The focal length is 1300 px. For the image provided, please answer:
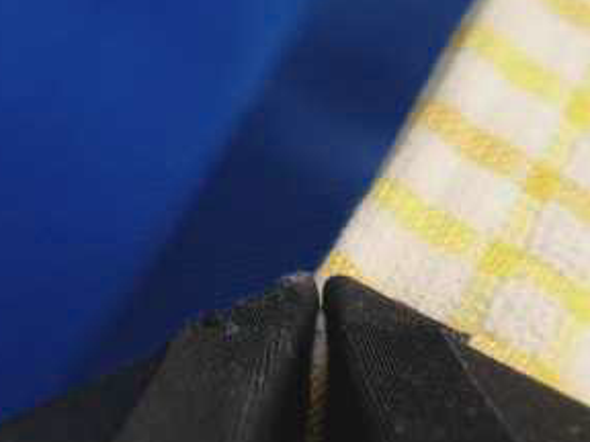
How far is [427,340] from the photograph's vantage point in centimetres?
11.6

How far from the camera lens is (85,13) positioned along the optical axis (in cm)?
22.8

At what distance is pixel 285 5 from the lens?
8.92 inches

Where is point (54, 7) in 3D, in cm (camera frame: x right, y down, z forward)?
(-4.2, -3.7, 22.9)

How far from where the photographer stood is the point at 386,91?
21.8cm

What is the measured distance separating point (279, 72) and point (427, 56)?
25 millimetres

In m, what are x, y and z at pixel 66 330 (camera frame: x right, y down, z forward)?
(-0.036, 0.017, 0.206)

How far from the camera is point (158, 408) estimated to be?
0.10 meters

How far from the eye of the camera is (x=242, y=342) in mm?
118

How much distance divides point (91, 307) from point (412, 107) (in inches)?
2.44

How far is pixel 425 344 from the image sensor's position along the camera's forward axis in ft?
0.38

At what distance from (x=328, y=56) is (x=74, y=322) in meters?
0.06

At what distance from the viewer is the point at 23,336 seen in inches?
8.12

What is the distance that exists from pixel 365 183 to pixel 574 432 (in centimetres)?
12.3

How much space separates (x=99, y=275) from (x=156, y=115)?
0.03m

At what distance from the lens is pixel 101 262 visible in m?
0.21

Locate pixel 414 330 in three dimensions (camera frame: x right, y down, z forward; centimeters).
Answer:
(1.1, 1.0, 12.0)

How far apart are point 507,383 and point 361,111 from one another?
0.12 metres
